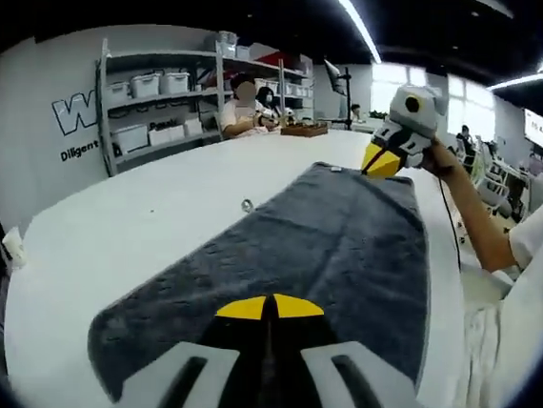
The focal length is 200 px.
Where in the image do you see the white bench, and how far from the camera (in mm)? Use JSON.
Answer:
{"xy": [130, 236], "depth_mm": 307}

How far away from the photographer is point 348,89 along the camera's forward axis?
186.4 cm

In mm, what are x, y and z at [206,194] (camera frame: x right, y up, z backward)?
(-156, 22, -464)

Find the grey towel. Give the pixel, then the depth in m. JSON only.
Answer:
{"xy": [339, 255], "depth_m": 0.259}

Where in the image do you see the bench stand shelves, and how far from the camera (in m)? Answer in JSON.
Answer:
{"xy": [148, 97], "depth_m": 1.571}

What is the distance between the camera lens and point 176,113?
252.8 centimetres

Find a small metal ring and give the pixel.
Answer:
(247,205)

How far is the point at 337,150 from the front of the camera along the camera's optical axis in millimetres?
900

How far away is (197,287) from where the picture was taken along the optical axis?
0.695 feet

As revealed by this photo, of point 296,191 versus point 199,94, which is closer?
point 296,191

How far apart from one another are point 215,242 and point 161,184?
0.387m

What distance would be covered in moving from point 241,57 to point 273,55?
190.8 cm

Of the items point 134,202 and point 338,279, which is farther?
point 134,202

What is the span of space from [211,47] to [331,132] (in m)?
2.308

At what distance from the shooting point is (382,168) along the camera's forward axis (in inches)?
8.08

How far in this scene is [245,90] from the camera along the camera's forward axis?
152.4 centimetres

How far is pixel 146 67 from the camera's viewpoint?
1819 mm

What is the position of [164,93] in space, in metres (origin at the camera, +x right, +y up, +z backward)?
(-1.204, 1.256, -1.797)

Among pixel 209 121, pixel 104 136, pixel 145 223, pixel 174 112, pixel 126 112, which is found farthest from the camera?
pixel 209 121

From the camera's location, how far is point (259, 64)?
2.765 metres

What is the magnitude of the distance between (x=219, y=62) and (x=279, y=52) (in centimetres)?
275.1
